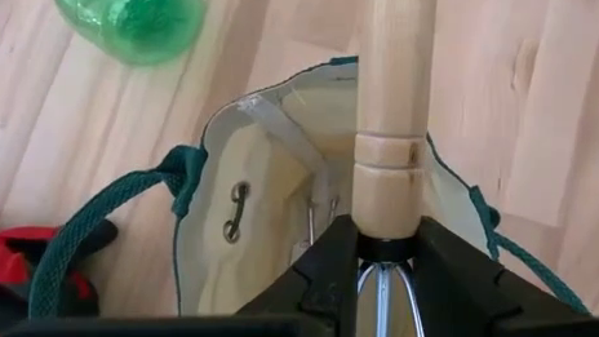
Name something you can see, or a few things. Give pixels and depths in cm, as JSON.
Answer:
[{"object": "hand rake", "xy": [393, 84], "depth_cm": 9.0}, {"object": "open gardening bag", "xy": [270, 209], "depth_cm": 22.2}]

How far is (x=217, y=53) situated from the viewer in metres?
0.33

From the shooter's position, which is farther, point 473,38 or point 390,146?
point 473,38

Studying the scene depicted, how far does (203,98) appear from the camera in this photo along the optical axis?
1.054 feet

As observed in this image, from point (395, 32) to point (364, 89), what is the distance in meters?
0.01

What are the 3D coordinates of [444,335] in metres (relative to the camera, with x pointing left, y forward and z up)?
(-0.027, 0.075, -0.031)

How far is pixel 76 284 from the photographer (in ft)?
0.88

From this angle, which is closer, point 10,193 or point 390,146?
point 390,146

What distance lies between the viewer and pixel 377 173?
9.3cm

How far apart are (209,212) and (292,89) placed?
5.9 centimetres

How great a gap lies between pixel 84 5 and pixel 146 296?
7.61 inches

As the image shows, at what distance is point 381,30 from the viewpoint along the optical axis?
0.09 m

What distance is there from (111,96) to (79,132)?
35 mm

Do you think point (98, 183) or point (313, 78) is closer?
point (313, 78)

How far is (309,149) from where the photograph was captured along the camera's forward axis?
0.781ft

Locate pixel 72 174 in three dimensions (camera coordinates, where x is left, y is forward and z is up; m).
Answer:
(0.164, 0.324, -0.005)

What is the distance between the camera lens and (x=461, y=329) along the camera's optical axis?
0.07 meters

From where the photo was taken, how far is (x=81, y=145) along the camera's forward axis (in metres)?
0.33
